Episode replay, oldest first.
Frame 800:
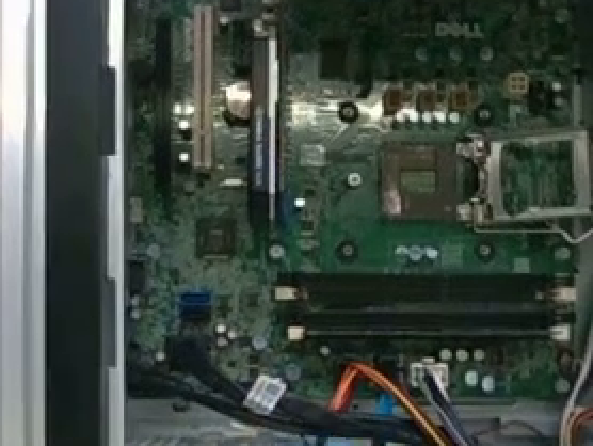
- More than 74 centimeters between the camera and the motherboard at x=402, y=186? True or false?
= false
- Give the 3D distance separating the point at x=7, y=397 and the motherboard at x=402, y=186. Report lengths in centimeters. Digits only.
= 24.6
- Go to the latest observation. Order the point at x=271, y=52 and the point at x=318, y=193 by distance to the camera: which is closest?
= point at x=271, y=52
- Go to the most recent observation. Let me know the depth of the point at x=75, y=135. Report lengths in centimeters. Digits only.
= 30.4
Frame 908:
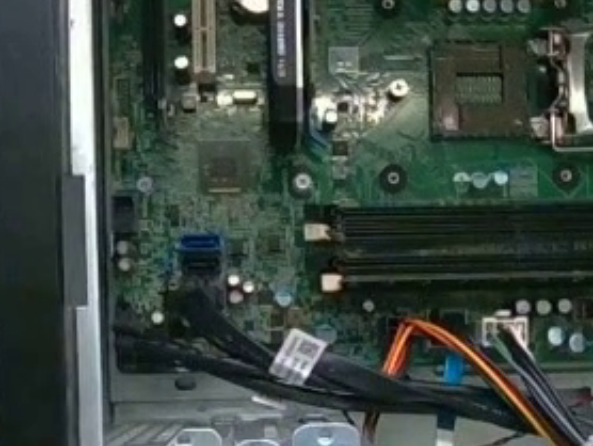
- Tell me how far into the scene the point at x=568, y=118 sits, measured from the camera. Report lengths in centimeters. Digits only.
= 37.2
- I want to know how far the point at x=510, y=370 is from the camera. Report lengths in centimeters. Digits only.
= 31.8
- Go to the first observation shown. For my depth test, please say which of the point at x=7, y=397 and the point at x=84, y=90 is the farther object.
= point at x=7, y=397
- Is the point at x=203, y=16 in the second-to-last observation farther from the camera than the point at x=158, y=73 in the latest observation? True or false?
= true
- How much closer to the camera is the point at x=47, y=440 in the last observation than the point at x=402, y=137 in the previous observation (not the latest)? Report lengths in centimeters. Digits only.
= 27.9
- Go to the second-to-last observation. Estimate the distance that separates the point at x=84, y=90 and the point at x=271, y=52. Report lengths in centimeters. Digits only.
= 11.9
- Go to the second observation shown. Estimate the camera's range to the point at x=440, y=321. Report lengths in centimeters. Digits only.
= 34.5
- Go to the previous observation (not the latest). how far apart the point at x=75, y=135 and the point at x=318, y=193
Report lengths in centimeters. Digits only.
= 18.6
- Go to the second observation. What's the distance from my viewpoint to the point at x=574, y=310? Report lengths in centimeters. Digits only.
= 35.5
